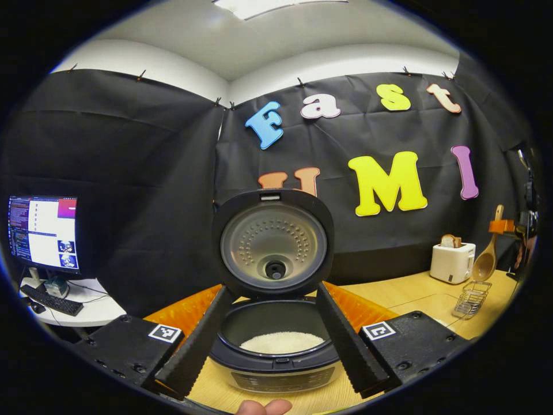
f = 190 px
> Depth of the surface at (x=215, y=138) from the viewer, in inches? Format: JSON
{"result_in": 41.9}
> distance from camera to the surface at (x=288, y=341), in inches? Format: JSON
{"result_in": 9.7}
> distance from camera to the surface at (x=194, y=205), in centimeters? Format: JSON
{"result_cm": 89.8}
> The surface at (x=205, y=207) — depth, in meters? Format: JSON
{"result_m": 0.957}
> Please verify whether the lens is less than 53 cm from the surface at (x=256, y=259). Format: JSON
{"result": true}
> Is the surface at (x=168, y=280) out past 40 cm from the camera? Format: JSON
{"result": true}
